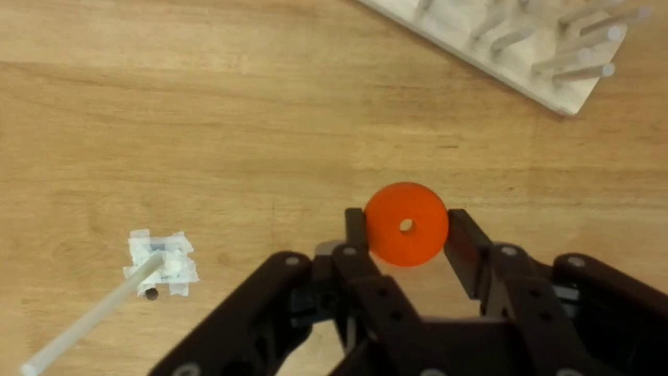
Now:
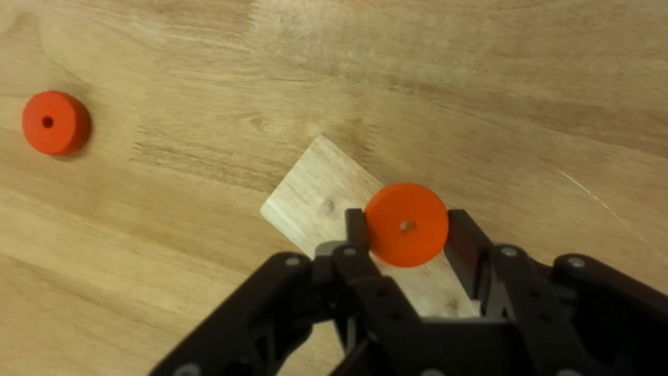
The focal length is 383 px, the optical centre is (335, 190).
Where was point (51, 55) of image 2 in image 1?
out of view
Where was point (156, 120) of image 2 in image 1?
out of view
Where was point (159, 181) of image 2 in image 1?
out of view
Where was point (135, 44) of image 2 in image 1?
out of view
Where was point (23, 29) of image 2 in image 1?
out of view
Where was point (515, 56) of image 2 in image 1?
out of view
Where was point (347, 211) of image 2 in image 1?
on the gripper
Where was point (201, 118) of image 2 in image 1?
out of view
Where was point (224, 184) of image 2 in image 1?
out of view
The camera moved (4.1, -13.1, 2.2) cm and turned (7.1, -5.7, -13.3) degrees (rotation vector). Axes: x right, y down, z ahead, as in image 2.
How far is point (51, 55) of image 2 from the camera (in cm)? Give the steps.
Same point in image 1: out of view, so can't triangulate
Estimated depth: about 23.0 cm
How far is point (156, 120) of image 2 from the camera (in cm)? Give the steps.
Same point in image 1: out of view, so can't triangulate
Estimated depth: about 22.2 cm
